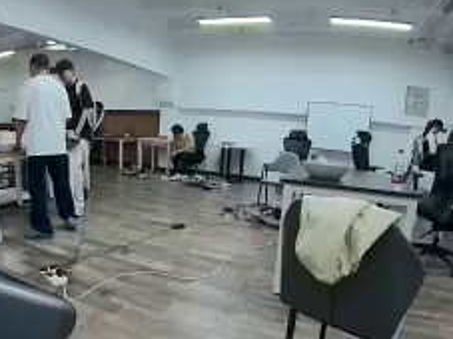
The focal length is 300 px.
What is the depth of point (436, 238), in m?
2.419
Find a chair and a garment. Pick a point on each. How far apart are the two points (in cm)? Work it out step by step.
Chair: at (362, 288), depth ≈ 75.3 cm
Garment: at (344, 236), depth ≈ 67.5 cm
Difference in the image plane ≈ 17.4 cm
Depth difference = 75.3 − 67.5 = 7.8 cm
Straight-line distance = √(difference in the image plane² + depth difference²) = √(17.4² + 7.8²) = 19.1 cm
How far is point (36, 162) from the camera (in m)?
2.348
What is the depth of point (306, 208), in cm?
77.8
